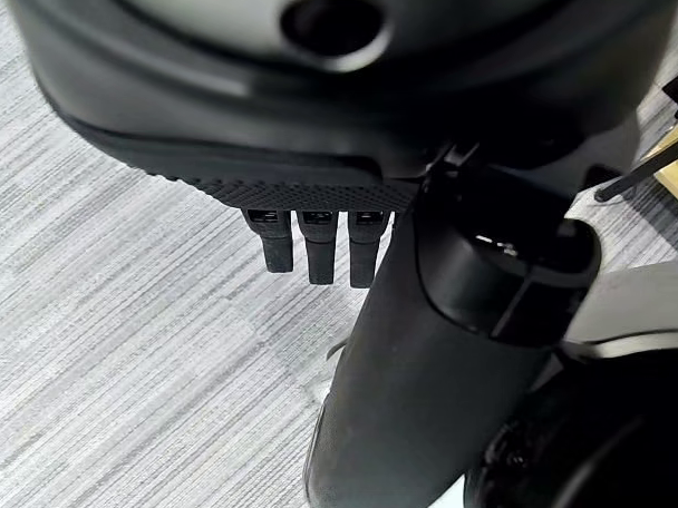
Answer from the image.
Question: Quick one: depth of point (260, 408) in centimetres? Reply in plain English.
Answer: From the viewpoint of this photo, point (260, 408) is 57.4cm away.

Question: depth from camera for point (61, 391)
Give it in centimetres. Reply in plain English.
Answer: From the viewpoint of this photo, point (61, 391) is 58.7cm away.

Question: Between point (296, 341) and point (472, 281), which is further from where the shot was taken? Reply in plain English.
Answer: Of point (472, 281) and point (296, 341), the camera is farther from point (296, 341).

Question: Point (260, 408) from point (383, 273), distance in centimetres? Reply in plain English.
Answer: Point (260, 408) and point (383, 273) sit about 58.3cm from each other.

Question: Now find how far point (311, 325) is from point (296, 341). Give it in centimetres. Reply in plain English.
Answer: A string stretched from point (296, 341) to point (311, 325) would measure 3.8cm.

